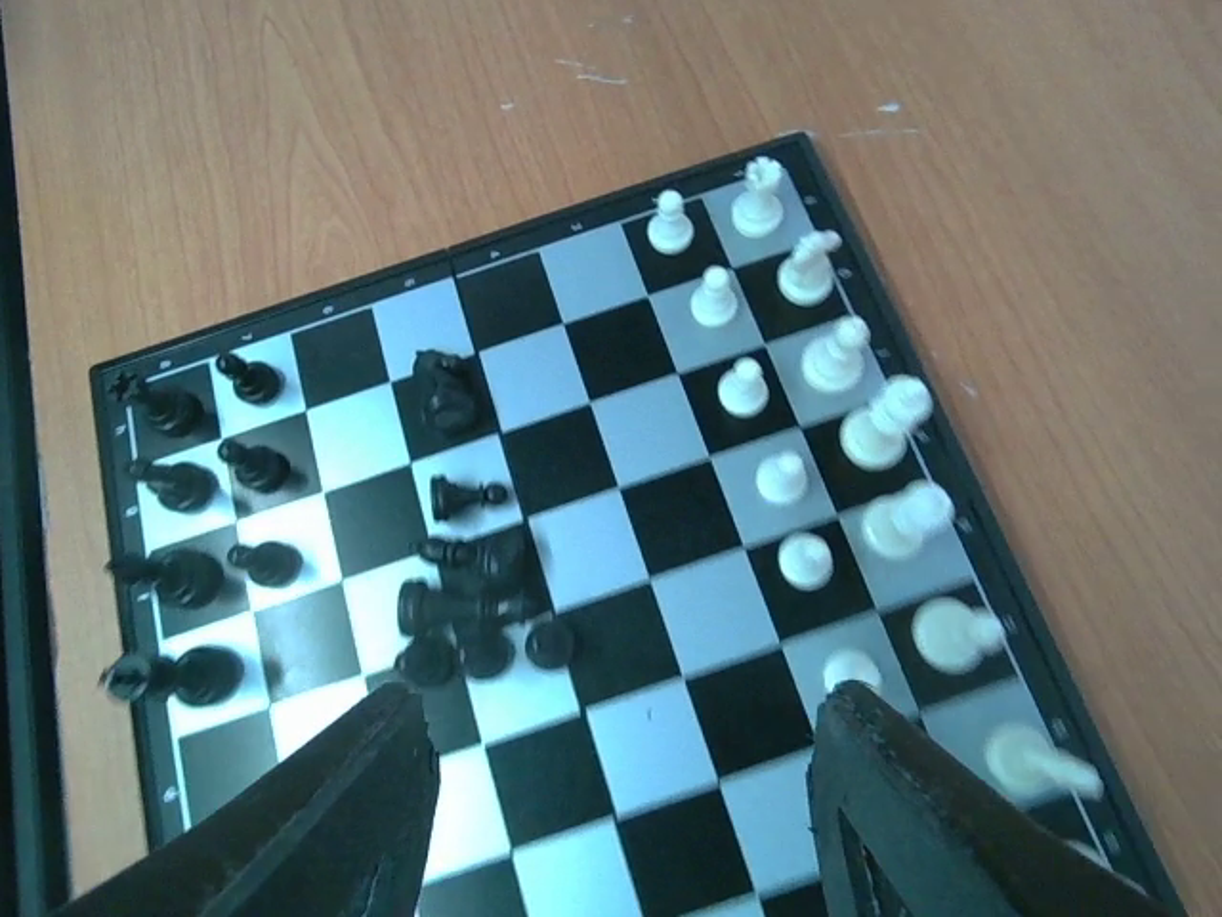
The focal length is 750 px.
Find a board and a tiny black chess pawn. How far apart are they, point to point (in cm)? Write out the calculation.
Board: at (625, 782), depth ≈ 22.1 cm
Tiny black chess pawn: at (260, 469), depth ≈ 25.0 cm
Difference in the image plane ≈ 15.3 cm
Depth difference = 25.0 − 22.1 = 2.9 cm
Straight-line distance = √(difference in the image plane² + depth difference²) = √(15.3² + 2.9²) = 15.6 cm
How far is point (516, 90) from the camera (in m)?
0.313
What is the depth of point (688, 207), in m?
0.273
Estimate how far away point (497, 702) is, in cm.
23.0
